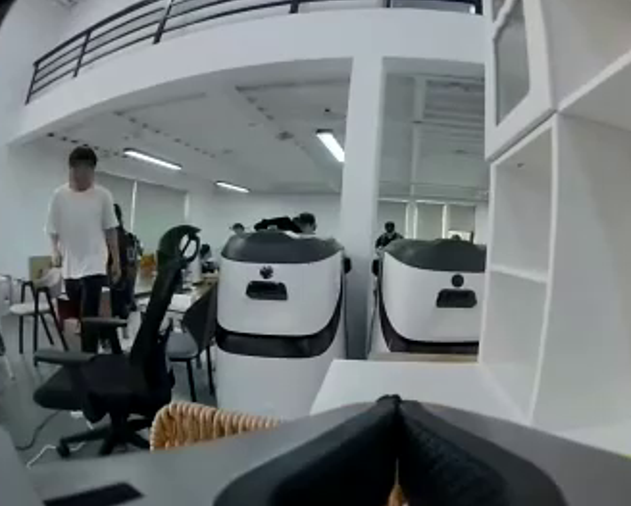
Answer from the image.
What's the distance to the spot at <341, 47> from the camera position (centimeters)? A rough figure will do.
It's roughly 187 cm from the lens.
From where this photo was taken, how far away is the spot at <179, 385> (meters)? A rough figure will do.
2.28 m.
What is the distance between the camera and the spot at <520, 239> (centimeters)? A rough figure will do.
It's roughly 54 cm from the lens.
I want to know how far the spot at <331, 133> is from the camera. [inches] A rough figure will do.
About 130 in.
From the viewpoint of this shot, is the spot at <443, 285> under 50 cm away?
No.
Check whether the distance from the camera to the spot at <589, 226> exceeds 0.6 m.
No.
